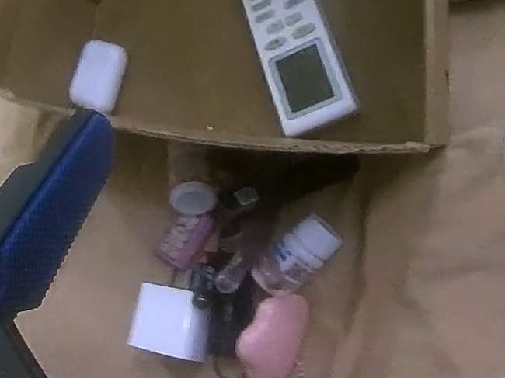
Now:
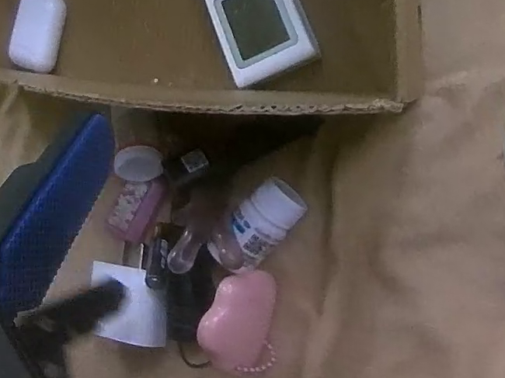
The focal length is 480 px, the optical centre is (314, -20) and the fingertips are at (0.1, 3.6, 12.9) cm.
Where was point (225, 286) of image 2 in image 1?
[265, 306]
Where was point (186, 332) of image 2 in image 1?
[224, 347]
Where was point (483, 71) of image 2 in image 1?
[502, 125]
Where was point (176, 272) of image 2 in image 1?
[223, 291]
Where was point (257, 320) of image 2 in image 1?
[291, 338]
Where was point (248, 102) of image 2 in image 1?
[295, 144]
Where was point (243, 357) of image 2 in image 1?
[276, 371]
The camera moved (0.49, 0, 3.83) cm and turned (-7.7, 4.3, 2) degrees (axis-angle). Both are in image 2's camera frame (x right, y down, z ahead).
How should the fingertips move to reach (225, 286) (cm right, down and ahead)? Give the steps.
Same point in image 1: (265, 306)
Lens distortion: too large to triangulate
Estimated depth ≈ 18.2 cm
Right of the camera ≈ -4.0 cm
Down from the camera ≈ 13.8 cm
Offset = (right, down, depth) - fingertips = (-4.0, 13.8, 18.2) - (0.1, 3.6, 12.9) = (-4.1, 10.2, 5.3) cm
Between the fingers? no
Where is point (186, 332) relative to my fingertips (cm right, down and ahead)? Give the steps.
Same point in image 1: (224, 347)
Lens distortion: too large to triangulate
Estimated depth ≈ 17.9 cm
Right of the camera ≈ -6.2 cm
Down from the camera ≈ 17.0 cm
Offset = (right, down, depth) - fingertips = (-6.2, 17.0, 17.9) - (0.1, 3.6, 12.9) = (-6.3, 13.4, 5.0) cm
Between the fingers? no
